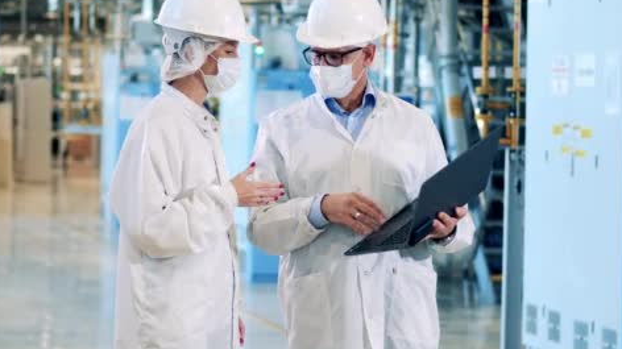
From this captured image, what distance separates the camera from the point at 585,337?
6.28 m

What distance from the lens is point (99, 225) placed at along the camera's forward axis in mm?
16795

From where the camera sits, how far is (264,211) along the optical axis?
4.12 m

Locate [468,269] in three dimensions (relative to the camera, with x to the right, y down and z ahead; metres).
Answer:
(1.43, 0.86, 12.35)

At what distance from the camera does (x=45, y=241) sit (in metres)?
14.9

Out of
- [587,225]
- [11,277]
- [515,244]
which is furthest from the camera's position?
[11,277]

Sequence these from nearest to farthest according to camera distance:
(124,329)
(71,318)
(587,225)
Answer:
(124,329) < (587,225) < (71,318)

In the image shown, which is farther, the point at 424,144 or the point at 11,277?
the point at 11,277

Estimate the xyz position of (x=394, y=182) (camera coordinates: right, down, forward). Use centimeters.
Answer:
(25, 2, 413)

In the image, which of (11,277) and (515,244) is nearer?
(515,244)

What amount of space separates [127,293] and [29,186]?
20.1m

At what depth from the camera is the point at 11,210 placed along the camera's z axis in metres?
18.7

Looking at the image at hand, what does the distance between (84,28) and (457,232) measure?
19556 millimetres

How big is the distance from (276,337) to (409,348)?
496 centimetres

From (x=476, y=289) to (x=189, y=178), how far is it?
7984 mm

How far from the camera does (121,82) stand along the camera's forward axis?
16.2 m

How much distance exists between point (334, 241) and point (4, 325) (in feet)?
19.1

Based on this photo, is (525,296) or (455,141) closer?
(525,296)

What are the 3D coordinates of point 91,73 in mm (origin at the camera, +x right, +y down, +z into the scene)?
(-4680, -2165, 29119)

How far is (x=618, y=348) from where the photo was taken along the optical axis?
5.96 meters

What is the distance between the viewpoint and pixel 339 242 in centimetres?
411

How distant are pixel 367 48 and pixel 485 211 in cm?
688

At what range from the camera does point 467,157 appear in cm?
384
